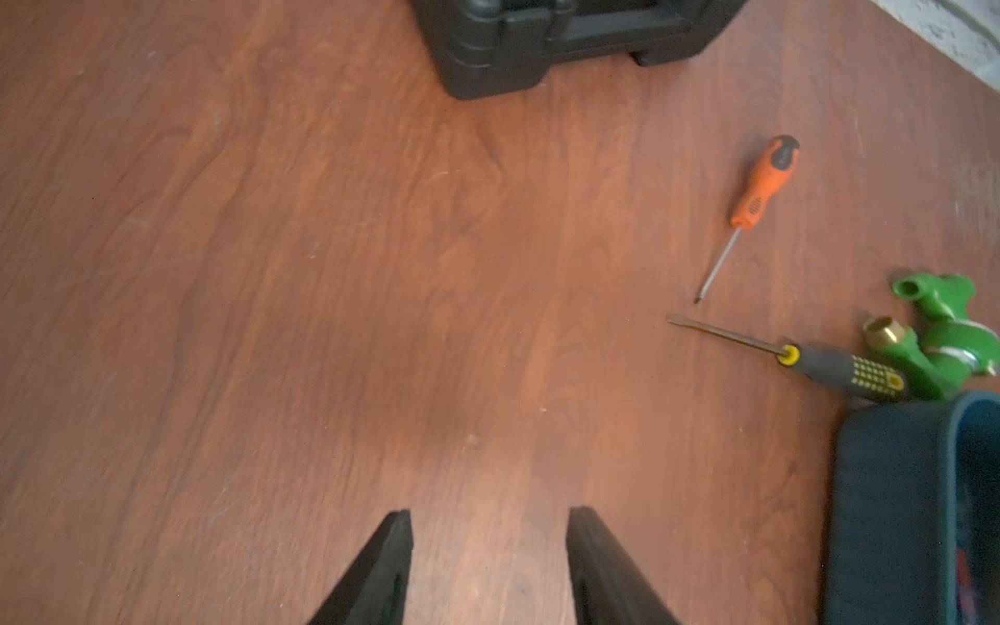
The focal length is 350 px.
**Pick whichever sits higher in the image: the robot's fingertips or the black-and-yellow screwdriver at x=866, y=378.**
The black-and-yellow screwdriver at x=866, y=378 is higher in the image.

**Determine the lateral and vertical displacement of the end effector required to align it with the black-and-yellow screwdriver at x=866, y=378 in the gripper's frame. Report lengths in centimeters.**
To line the gripper up with the black-and-yellow screwdriver at x=866, y=378 in its own frame, it should move 27.3 cm right and 6.4 cm down.

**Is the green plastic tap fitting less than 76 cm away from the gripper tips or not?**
yes

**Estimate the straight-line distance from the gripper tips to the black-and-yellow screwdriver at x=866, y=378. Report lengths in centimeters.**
Approximately 31.6 cm.

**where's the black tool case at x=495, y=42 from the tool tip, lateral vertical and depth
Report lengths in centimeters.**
It's 0.1 cm right, 12.8 cm up and 17.4 cm forward.

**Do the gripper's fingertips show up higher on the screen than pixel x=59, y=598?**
Yes.

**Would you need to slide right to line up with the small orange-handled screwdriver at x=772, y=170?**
yes

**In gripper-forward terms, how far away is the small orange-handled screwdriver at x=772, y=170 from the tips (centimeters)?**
Looks like 22.8 cm.

